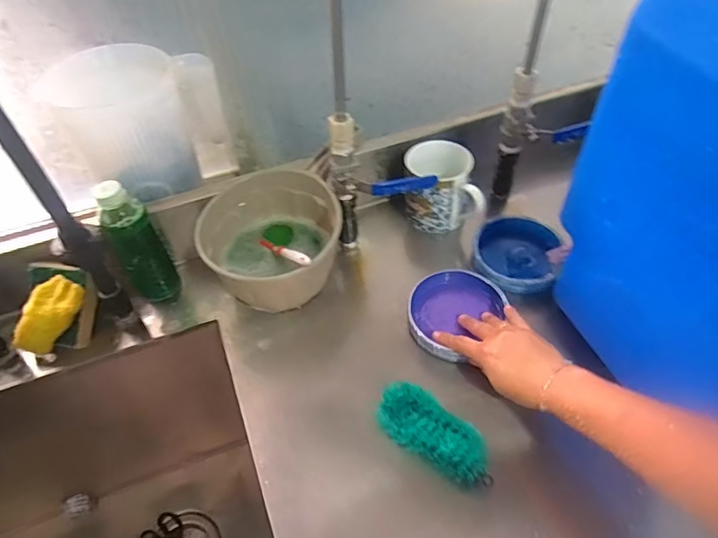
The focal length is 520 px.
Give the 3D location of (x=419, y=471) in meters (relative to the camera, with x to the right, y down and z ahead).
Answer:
(0.064, 0.214, 0.545)

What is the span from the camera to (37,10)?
1.912ft

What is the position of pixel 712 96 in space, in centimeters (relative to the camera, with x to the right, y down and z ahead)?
(24.7, -12.0, 36.0)

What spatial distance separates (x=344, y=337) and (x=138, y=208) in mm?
326

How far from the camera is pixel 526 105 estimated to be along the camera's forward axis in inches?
26.20

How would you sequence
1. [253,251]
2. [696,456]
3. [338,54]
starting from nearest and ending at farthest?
[696,456]
[338,54]
[253,251]

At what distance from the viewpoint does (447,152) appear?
717 mm

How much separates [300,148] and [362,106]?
114 mm

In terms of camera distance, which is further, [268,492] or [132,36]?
[132,36]

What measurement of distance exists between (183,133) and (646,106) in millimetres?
514

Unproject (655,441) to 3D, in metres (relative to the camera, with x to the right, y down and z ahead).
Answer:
(0.233, 0.136, 0.405)

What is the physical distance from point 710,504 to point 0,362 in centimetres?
74.9

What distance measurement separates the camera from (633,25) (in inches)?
16.13

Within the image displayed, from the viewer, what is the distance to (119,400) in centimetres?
97.2

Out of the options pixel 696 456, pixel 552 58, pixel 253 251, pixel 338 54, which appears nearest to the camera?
pixel 696 456

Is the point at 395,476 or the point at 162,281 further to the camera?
the point at 162,281

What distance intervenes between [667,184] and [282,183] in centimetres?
44.0

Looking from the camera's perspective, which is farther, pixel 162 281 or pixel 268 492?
pixel 162 281

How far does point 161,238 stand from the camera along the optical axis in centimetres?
66.4

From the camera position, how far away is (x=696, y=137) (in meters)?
0.379

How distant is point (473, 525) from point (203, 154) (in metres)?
0.628

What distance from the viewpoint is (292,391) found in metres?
0.600

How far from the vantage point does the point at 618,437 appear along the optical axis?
43.0 centimetres
